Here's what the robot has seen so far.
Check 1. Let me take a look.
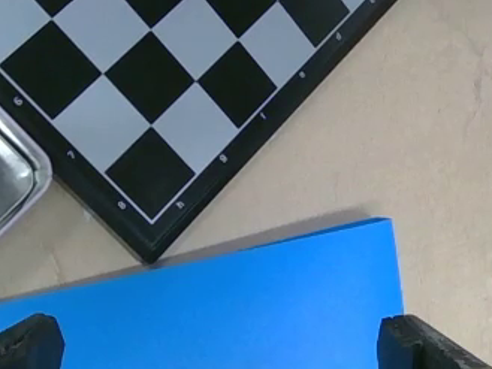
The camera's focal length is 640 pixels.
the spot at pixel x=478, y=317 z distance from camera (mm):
408
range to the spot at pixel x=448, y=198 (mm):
399
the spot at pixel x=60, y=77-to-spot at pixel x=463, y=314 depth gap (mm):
116
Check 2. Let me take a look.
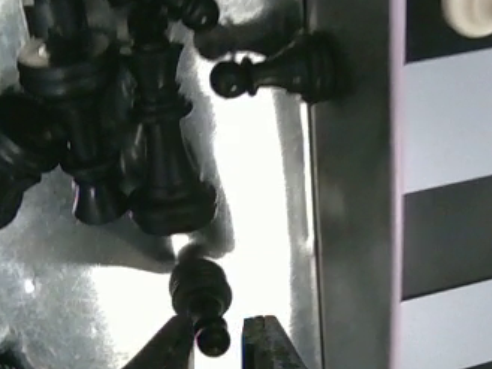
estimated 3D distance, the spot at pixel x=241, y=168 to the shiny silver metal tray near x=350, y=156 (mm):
30
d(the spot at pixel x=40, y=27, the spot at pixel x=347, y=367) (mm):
111
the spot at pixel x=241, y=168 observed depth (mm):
152
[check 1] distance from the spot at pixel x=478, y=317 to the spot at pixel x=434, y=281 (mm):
44
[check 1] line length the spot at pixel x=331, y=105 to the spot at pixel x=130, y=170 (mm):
127
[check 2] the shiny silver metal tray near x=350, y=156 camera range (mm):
132
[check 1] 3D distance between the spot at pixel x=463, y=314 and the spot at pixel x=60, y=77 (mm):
280
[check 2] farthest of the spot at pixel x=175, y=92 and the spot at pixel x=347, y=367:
spot at pixel x=347, y=367
